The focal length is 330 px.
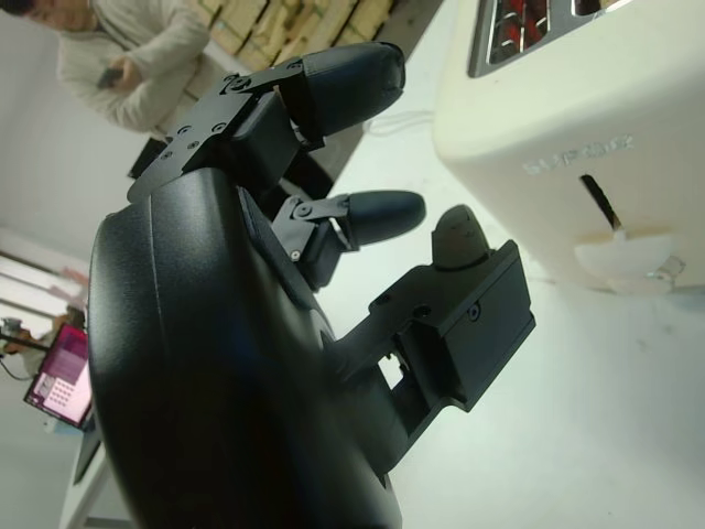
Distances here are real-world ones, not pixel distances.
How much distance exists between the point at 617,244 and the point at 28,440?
2.038 meters

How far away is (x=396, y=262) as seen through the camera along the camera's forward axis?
1.267ft

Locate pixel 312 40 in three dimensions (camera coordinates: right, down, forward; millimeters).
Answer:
(-204, -1399, 2125)

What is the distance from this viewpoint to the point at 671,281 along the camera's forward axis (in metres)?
0.163

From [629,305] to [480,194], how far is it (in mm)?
138

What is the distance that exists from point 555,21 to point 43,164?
3.070 m

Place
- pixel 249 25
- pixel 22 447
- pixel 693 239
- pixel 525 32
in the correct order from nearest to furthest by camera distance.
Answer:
pixel 693 239, pixel 525 32, pixel 22 447, pixel 249 25

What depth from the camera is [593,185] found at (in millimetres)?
141

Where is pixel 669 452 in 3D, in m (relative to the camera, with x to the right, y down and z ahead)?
(0.173, 0.105, 0.167)

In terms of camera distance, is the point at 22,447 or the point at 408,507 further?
the point at 22,447

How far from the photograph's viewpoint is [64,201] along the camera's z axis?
2318mm

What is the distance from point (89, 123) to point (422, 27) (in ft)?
7.434

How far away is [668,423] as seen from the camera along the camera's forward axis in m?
0.172

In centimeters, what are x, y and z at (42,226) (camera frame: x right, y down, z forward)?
(-217.8, -20.9, 233.6)

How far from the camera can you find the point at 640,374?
19.0 centimetres

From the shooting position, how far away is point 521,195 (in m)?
0.153

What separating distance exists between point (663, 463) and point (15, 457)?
2.026m

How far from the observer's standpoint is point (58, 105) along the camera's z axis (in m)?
2.167

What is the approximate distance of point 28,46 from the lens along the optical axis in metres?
2.044

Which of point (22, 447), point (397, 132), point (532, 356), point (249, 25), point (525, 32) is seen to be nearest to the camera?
point (525, 32)

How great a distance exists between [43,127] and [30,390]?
2.022 m

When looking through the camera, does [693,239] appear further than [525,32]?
No

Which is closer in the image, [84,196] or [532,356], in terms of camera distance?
[532,356]
